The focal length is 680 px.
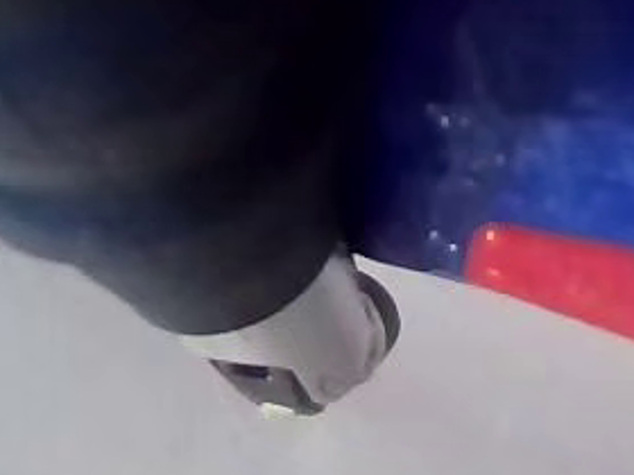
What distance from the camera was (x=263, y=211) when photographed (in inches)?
2.87

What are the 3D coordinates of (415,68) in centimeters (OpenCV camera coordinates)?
(1.1, -1.9, 7.7)

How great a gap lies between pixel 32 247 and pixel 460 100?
0.163 ft

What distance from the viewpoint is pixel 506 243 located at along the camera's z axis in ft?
0.24

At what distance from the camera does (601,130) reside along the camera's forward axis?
0.06m

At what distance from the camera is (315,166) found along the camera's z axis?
75mm

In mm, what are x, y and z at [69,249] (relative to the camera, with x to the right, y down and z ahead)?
(-27, 1, 76)

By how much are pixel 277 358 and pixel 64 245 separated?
29 millimetres

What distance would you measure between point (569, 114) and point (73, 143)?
4.7 centimetres

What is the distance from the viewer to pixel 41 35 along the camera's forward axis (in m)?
0.06

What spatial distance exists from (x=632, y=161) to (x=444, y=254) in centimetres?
2.3

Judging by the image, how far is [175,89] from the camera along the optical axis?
0.06m

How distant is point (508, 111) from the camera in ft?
0.23

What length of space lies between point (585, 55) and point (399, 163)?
0.073 feet

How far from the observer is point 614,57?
61mm

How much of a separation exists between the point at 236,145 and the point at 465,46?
0.089 feet

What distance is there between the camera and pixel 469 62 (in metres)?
0.07

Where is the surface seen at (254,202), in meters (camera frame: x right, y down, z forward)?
(-0.007, -0.004, 0.072)
